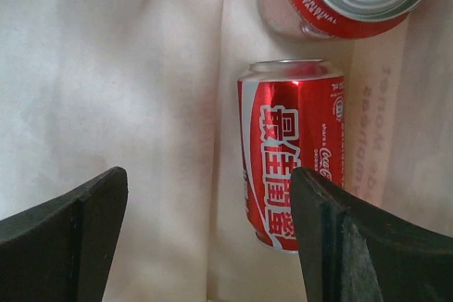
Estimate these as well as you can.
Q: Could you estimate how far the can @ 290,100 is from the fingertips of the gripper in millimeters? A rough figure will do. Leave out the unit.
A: 72
